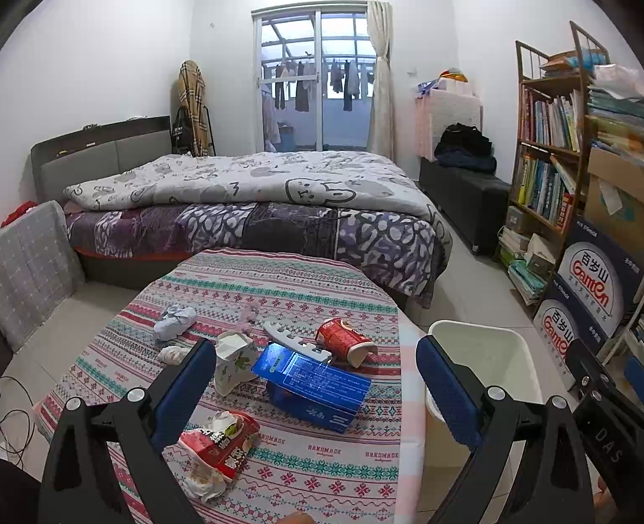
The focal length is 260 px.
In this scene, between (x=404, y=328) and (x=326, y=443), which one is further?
(x=404, y=328)

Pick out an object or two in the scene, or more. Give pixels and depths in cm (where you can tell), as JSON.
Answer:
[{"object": "white plastic strip", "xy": [290, 341]}, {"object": "grey cushion", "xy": [29, 261]}, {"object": "blue box", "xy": [313, 384], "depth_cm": 29.5}, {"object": "red paper cup", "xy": [343, 341], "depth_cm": 36.1}, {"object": "red snack wrapper", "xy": [219, 447], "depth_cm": 21.1}, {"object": "white paper carton", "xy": [234, 361], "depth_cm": 33.0}]

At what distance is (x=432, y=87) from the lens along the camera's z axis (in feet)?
5.420

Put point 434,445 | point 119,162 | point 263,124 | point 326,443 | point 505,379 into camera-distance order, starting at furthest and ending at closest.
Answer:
point 263,124
point 119,162
point 505,379
point 434,445
point 326,443

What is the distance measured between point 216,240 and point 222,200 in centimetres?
16.7

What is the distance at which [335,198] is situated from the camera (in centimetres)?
73.8

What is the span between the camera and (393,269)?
0.656 m

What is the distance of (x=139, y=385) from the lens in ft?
1.002

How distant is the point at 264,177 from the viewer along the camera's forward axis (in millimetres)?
841

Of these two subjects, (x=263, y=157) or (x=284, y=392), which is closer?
(x=284, y=392)

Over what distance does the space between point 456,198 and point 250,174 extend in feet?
4.179

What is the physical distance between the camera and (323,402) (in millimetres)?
277

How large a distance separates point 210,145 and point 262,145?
2.023 feet

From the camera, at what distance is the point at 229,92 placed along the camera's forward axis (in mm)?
2315

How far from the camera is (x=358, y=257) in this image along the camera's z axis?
679mm

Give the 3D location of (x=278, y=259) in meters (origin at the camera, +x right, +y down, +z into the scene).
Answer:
(-0.111, -0.006, 0.656)

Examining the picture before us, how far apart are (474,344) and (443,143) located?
1.742 metres

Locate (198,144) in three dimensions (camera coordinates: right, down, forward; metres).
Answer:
(-1.314, -1.268, 2.331)
